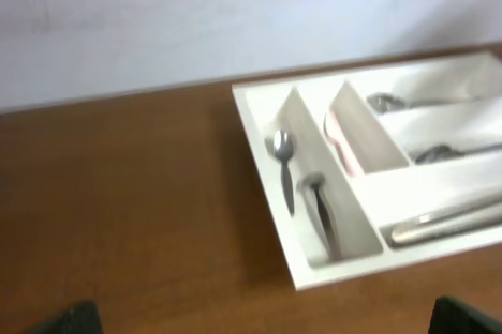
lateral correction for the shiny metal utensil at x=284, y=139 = right
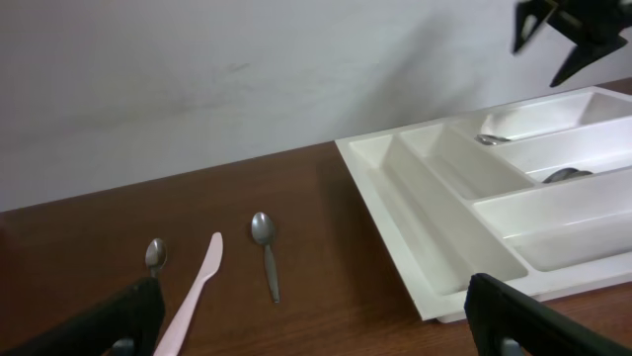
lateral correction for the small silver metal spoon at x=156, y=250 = left
